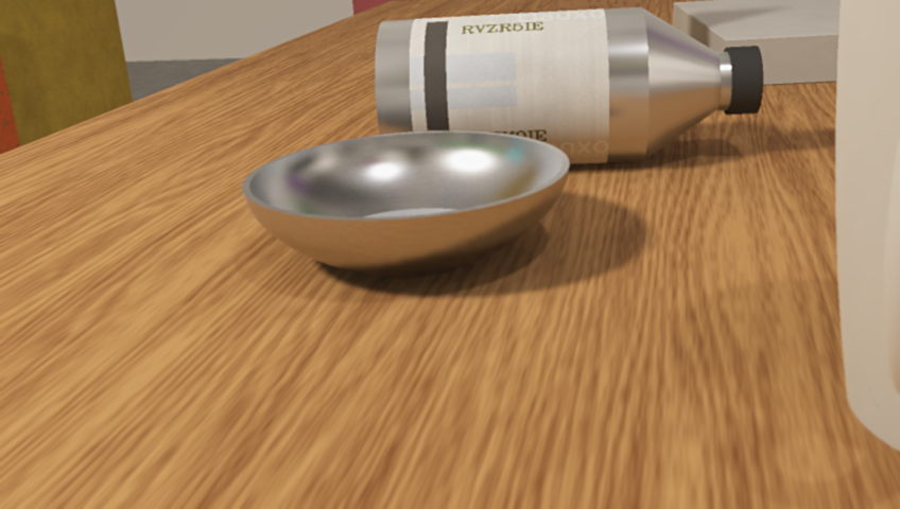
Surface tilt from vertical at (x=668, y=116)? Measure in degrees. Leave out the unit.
15
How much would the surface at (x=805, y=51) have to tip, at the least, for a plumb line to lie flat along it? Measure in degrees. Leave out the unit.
0
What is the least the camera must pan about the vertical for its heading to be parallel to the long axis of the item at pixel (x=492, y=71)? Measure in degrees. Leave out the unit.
84
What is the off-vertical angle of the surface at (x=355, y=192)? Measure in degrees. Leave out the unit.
49
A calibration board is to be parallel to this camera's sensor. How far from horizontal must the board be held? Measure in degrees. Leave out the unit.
70
